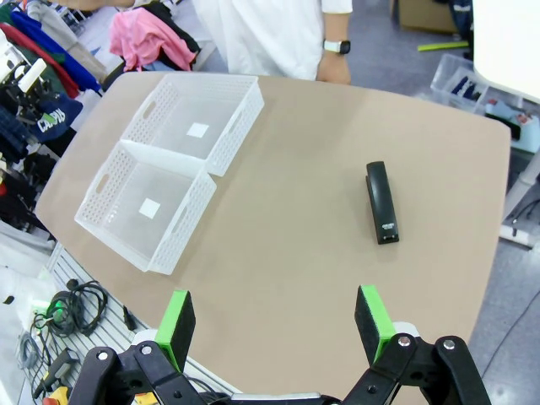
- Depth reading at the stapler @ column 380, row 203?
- 421 millimeters
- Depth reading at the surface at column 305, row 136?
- 567 millimeters
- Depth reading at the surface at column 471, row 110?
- 1385 millimeters
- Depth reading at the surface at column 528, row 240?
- 1071 millimeters
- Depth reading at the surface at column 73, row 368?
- 672 millimeters
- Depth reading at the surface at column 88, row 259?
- 635 millimeters
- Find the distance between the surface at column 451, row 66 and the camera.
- 1486 millimeters
